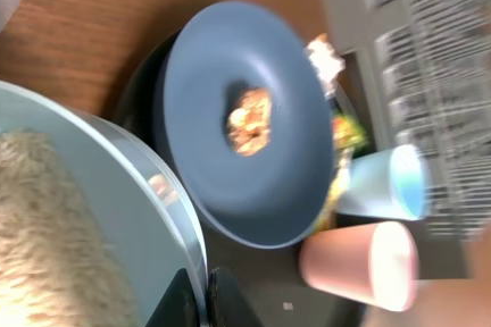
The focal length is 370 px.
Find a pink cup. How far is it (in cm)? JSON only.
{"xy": [358, 259], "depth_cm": 31.7}
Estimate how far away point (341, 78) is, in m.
0.497
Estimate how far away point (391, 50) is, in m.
0.442
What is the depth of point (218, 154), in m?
0.324
